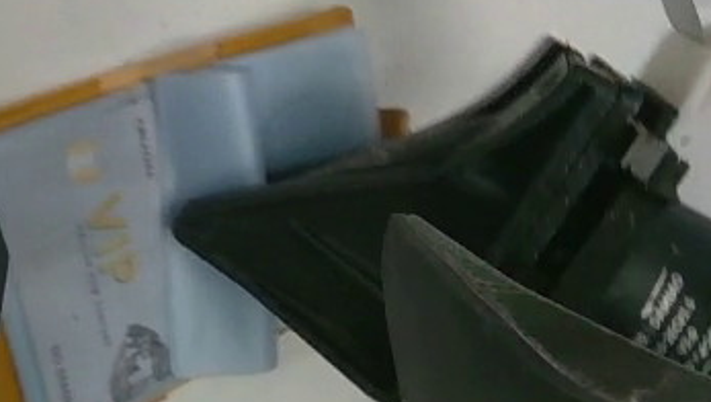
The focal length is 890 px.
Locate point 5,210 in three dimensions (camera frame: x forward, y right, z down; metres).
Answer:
(0.227, -0.093, 0.003)

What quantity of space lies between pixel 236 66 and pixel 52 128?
6.1 cm

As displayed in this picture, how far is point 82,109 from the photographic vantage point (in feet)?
0.787

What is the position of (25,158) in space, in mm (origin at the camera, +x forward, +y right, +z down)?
(229, -89, -11)

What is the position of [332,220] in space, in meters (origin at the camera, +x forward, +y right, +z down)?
(0.243, -0.007, 0.005)

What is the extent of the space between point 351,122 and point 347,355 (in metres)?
0.095

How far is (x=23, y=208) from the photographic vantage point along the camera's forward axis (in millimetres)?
231

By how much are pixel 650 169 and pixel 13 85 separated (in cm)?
15.8

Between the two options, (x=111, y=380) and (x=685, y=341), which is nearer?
(x=685, y=341)

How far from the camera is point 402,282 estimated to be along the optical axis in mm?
136

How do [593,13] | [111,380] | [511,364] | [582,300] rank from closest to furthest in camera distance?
[511,364] → [582,300] → [111,380] → [593,13]

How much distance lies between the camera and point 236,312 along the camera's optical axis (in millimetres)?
275

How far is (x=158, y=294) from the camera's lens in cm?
27.1

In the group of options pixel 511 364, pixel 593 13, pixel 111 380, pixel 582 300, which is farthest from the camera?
pixel 593 13

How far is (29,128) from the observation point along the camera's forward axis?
22.8 cm

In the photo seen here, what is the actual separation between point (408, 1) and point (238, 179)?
116 mm

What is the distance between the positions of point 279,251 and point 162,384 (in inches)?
2.52

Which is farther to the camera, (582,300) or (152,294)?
(152,294)

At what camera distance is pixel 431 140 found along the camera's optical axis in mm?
246

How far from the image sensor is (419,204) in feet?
0.770

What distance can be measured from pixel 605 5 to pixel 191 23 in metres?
0.256

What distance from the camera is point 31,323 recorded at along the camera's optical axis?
0.239 m

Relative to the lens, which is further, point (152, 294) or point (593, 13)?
point (593, 13)
